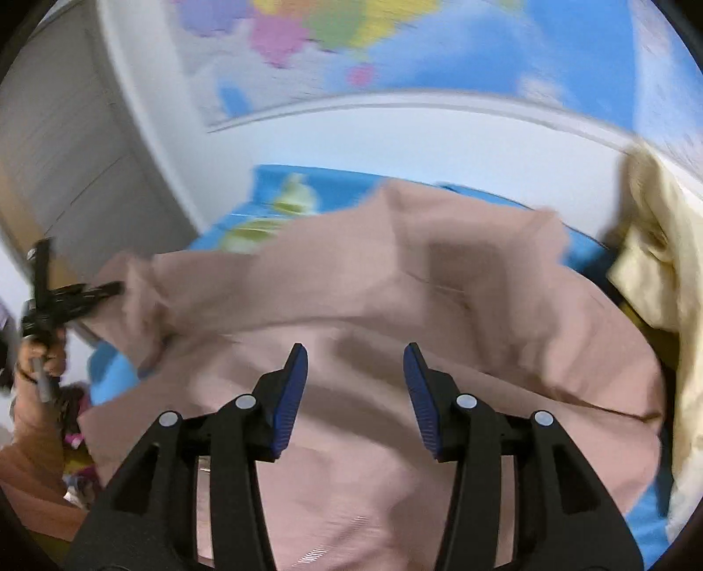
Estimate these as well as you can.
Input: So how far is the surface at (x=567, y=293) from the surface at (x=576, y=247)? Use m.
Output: approximately 0.093 m
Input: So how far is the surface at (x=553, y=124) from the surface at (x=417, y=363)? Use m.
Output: approximately 0.214 m
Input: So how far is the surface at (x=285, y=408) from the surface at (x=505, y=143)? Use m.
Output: approximately 0.244 m
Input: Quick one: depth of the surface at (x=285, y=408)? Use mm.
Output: approximately 78 mm
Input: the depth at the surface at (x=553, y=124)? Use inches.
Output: approximately 5.5 in
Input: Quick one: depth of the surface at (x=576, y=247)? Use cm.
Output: approximately 19.4 cm
